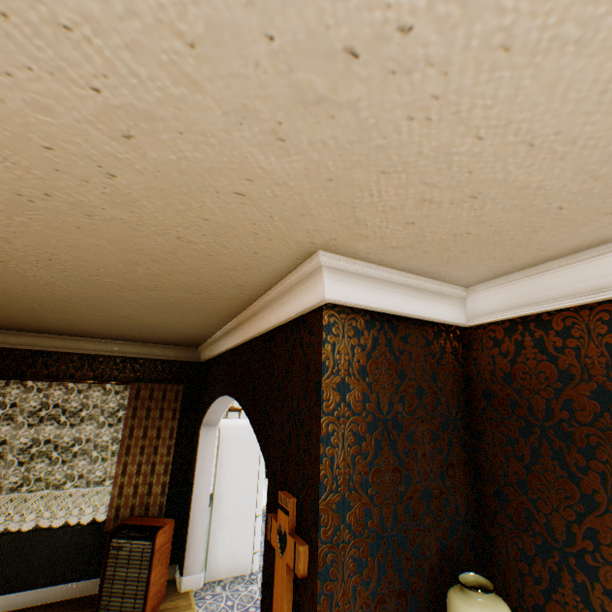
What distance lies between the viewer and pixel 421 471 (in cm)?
168

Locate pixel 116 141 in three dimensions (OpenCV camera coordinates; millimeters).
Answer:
(-542, -470, 886)

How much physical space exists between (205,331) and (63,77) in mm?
3107

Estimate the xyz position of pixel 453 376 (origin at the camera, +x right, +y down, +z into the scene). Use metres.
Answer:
(0.93, 0.45, 1.96)

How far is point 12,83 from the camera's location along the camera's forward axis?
73 centimetres

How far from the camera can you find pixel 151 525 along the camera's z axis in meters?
3.86

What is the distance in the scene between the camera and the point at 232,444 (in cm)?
481

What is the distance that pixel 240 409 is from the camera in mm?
6033

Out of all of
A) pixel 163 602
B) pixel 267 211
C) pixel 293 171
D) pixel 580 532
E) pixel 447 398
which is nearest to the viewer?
pixel 293 171

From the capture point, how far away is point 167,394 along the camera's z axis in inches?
186

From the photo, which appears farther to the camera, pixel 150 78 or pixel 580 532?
pixel 580 532

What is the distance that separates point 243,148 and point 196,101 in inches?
6.7

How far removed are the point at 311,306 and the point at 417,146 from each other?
97cm

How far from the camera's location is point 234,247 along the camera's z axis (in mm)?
1513

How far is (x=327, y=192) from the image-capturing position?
108 cm

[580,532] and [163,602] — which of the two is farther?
[163,602]

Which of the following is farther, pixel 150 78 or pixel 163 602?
pixel 163 602

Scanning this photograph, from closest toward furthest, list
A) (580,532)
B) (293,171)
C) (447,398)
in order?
(293,171), (580,532), (447,398)

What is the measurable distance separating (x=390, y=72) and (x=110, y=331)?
13.8 ft

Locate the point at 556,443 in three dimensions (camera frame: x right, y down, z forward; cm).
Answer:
(121, 66, 150)

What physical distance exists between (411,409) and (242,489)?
4032 mm

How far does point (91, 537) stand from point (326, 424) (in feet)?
15.1

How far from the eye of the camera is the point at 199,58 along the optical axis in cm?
66
